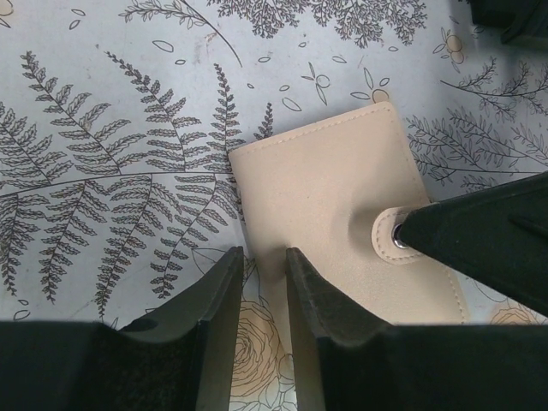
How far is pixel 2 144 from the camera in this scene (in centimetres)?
13.1

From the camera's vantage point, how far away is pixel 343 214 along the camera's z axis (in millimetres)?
153

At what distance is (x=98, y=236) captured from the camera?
0.138 metres

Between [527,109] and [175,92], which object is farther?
[527,109]

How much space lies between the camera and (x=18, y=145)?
133 millimetres

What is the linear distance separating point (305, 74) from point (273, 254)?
85mm

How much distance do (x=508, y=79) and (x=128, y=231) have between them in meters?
0.220

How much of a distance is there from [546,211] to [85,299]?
163mm

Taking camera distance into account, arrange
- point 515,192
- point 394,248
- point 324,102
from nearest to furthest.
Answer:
point 515,192
point 394,248
point 324,102

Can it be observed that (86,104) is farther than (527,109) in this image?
No

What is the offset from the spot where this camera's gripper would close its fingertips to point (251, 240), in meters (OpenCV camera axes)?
(-0.006, -0.006, 0.004)

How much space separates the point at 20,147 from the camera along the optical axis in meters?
0.133

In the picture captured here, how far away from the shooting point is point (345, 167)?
0.155 metres

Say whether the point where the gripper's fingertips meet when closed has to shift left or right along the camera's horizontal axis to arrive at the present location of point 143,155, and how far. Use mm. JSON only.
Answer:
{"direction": "left", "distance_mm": 48}

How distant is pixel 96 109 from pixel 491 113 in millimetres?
201

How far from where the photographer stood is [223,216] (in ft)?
0.502

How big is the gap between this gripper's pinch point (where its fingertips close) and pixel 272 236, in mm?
8

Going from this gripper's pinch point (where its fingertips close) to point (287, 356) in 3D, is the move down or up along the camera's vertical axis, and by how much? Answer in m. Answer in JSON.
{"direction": "down", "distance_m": 0.044}

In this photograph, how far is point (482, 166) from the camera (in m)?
0.199

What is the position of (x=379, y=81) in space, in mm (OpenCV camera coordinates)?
(53, -62, 184)

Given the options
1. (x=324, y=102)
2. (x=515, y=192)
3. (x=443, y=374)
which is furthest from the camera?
(x=324, y=102)

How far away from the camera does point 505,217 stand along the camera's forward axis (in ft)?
0.409

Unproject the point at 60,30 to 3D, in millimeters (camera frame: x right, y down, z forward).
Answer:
(-83, -68, 141)

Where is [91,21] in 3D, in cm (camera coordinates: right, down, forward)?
(-7.3, -7.3, 14.5)

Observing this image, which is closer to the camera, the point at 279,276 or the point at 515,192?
the point at 515,192

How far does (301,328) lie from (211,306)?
2.4 centimetres

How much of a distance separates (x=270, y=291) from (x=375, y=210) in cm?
5.6
